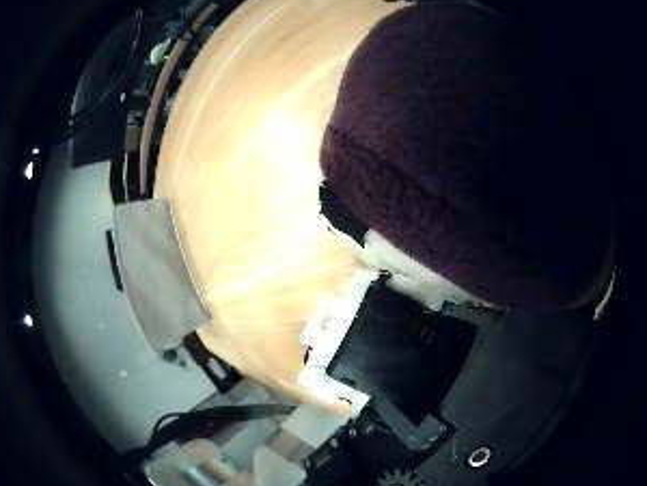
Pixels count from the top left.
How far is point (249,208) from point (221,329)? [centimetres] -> 31.9
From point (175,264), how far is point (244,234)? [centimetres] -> 28.5
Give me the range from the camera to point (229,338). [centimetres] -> 27.8
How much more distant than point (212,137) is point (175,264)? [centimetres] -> 12.9
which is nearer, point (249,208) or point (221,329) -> point (249,208)
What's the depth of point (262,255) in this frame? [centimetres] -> 14.3
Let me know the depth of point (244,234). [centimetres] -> 14.8
